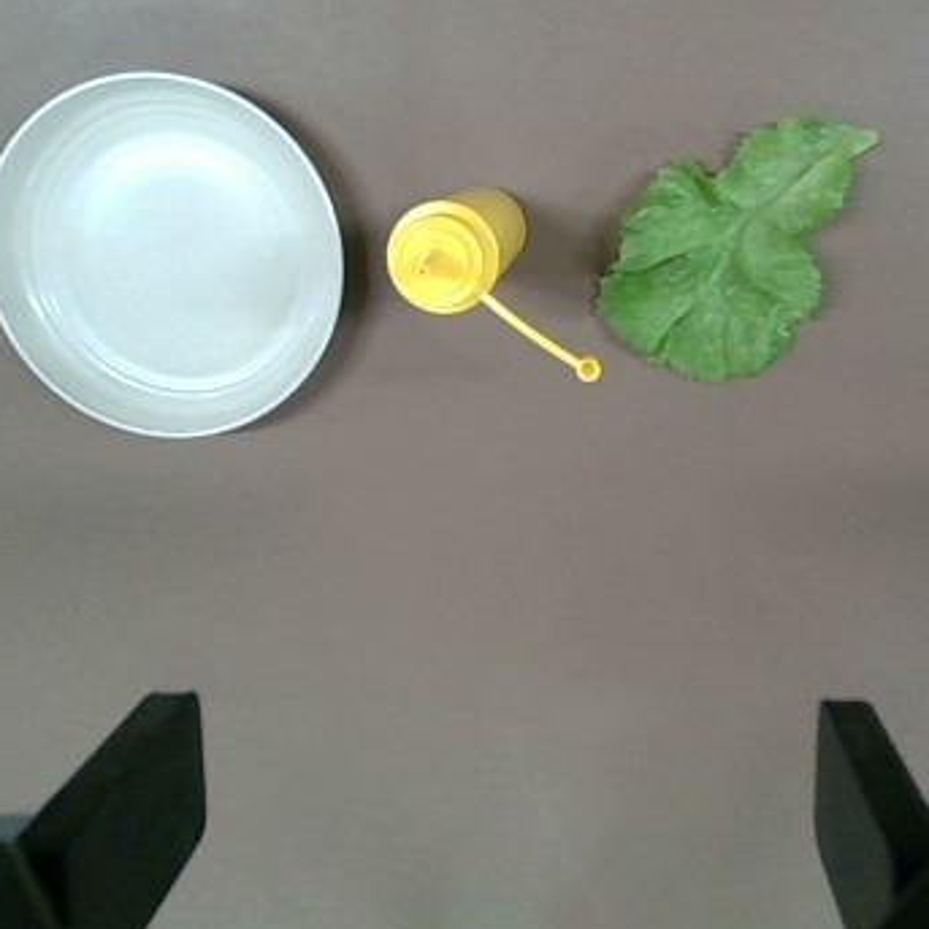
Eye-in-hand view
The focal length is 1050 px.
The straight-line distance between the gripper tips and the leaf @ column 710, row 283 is 43.1 cm.
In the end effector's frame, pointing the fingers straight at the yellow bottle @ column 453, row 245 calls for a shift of 4.3 cm left and 6.8 cm up.
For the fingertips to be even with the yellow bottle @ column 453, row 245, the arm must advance 28.2 cm.
